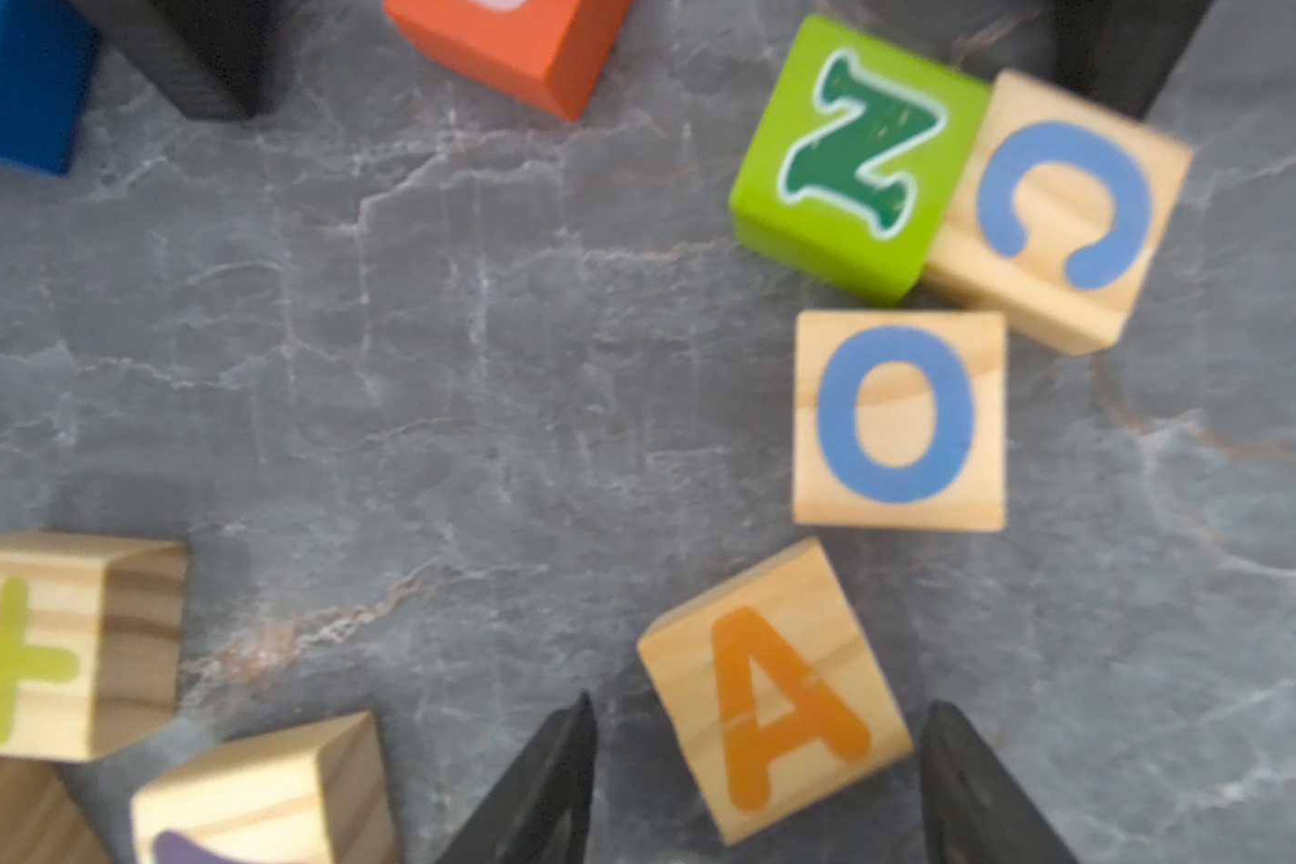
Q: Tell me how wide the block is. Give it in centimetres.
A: I'd say 3.1 cm.
